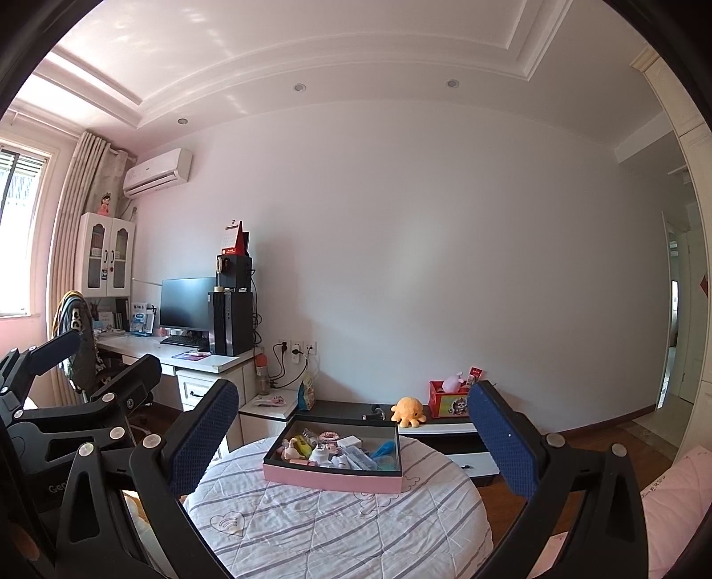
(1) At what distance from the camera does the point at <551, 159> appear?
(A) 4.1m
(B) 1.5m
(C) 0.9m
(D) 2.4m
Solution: (B) 1.5m
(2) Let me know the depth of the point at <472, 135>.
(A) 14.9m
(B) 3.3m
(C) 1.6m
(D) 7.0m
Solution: (C) 1.6m
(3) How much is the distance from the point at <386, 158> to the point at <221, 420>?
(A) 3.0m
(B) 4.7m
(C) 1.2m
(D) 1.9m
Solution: (D) 1.9m
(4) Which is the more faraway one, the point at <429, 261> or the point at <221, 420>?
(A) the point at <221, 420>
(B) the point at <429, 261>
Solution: (B) the point at <429, 261>
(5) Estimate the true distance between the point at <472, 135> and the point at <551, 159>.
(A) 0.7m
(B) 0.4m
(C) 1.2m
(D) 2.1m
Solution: (A) 0.7m
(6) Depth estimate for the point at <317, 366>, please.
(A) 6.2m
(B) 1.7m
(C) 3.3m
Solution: (B) 1.7m
